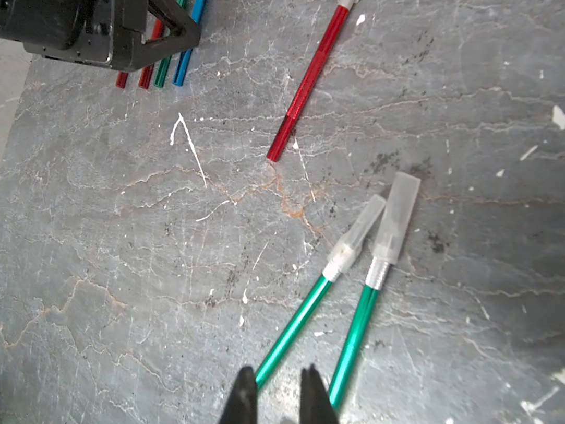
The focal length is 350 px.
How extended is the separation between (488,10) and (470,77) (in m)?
0.032

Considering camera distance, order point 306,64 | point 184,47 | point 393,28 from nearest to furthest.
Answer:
1. point 393,28
2. point 306,64
3. point 184,47

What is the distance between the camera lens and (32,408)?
13.49 inches

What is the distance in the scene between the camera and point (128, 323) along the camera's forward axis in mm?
280

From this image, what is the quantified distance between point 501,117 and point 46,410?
410 mm

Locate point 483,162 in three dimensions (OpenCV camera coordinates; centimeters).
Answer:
(9.1, -2.2, 15.7)

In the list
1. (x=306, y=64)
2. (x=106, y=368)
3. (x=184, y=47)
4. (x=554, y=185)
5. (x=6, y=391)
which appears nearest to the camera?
(x=554, y=185)

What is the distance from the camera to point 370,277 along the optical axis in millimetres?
170

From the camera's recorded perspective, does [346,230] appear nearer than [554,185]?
No

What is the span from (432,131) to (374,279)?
2.88 inches

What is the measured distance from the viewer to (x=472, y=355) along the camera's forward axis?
153 mm

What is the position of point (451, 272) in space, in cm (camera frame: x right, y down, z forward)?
(7.6, 2.5, 16.0)

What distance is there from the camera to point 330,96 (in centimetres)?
20.3

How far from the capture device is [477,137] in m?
0.159

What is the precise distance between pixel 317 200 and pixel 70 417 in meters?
0.279

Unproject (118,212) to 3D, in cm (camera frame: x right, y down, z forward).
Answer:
(-14.2, -0.1, 30.5)

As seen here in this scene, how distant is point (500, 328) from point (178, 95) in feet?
0.844

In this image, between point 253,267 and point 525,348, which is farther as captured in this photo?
point 253,267

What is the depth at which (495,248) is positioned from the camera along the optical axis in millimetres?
152

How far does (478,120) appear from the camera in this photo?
0.160m

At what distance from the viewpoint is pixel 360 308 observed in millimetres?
172

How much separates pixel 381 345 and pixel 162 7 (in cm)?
23.8
